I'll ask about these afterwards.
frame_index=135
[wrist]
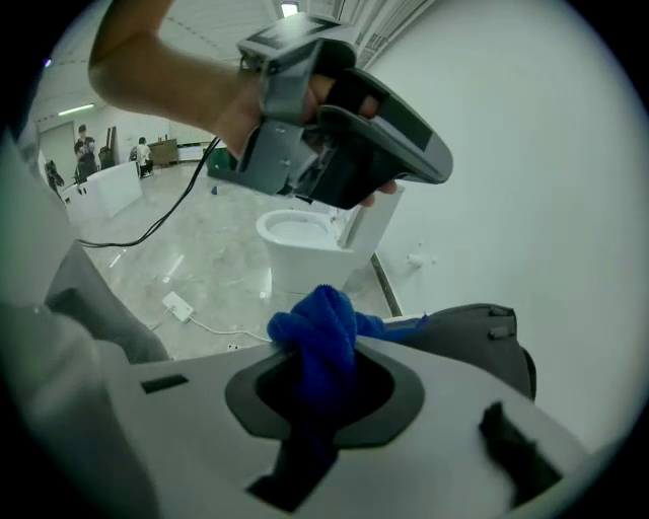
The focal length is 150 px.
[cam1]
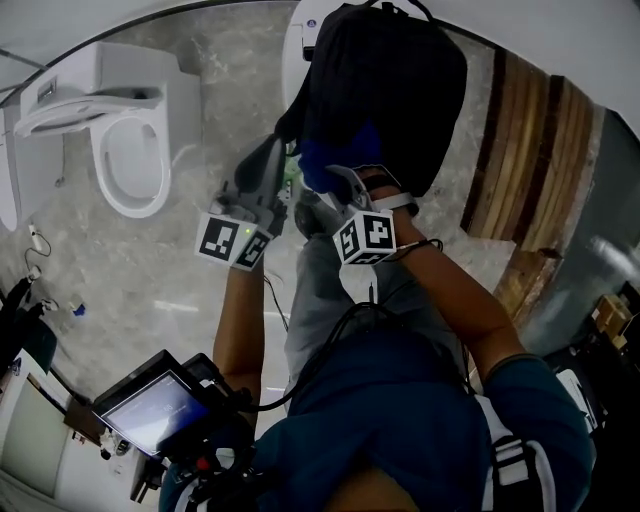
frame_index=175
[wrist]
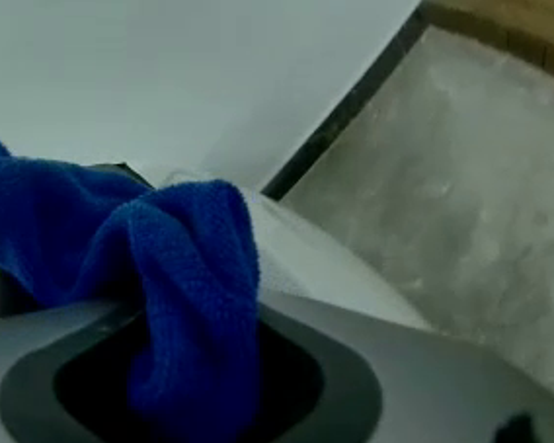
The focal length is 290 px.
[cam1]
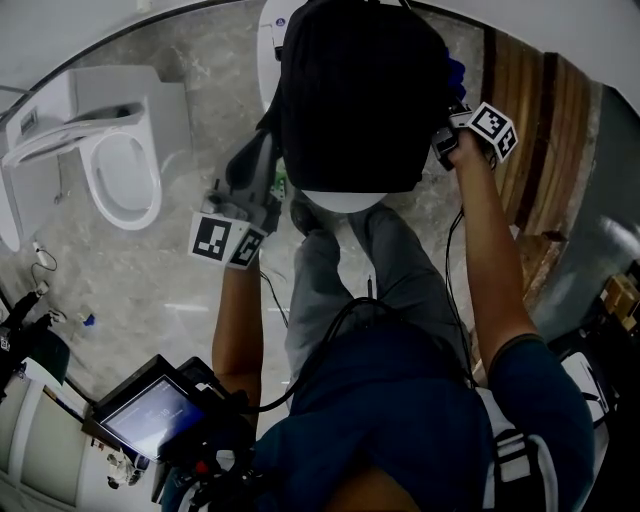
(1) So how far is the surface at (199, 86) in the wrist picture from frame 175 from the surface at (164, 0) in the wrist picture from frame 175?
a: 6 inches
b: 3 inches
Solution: a
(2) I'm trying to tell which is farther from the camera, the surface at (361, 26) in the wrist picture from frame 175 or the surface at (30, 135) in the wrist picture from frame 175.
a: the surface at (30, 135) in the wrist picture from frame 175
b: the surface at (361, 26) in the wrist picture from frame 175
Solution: b
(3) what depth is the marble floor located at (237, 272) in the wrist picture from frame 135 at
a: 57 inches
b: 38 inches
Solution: b
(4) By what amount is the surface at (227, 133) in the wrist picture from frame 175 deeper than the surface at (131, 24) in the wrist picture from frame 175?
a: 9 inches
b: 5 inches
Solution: a
